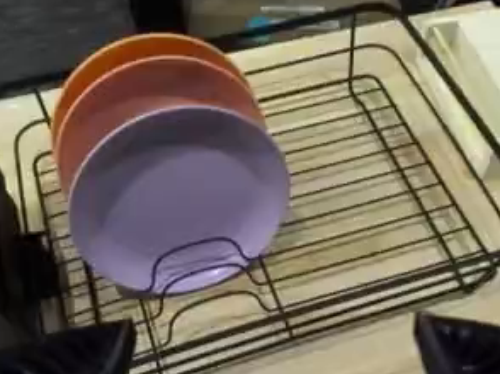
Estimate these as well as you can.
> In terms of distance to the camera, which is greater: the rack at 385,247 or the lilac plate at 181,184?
The rack.
